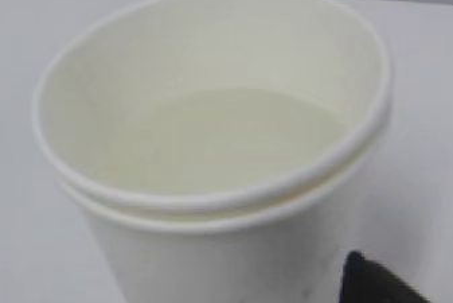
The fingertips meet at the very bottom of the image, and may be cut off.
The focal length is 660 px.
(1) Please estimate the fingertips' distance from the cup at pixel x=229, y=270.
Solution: 1.4 cm
